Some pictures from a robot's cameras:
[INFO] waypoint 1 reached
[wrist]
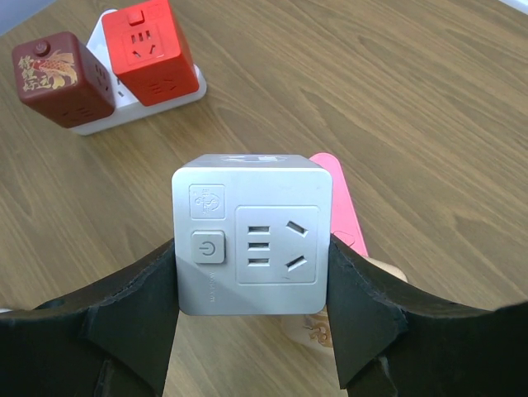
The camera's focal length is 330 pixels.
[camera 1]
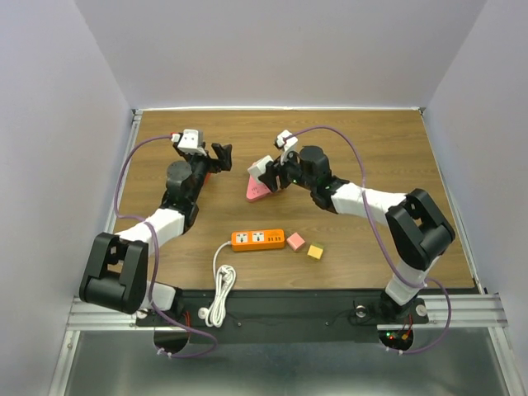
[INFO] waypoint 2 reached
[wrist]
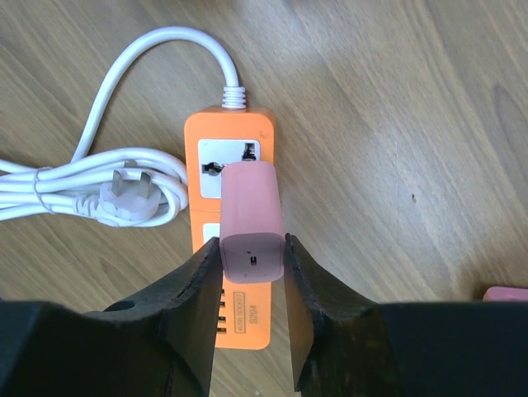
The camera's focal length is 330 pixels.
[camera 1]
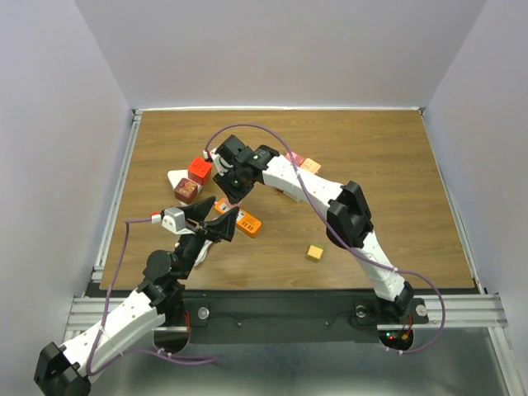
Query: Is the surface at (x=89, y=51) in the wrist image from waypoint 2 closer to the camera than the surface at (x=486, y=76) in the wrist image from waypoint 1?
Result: yes
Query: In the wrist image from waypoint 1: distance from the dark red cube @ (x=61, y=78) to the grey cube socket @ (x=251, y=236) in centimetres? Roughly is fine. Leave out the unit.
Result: 24
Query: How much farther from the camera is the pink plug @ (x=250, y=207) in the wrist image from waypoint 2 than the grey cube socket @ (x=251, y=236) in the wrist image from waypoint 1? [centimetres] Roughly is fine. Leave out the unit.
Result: 2
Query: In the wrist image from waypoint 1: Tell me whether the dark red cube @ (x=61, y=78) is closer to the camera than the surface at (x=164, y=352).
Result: no
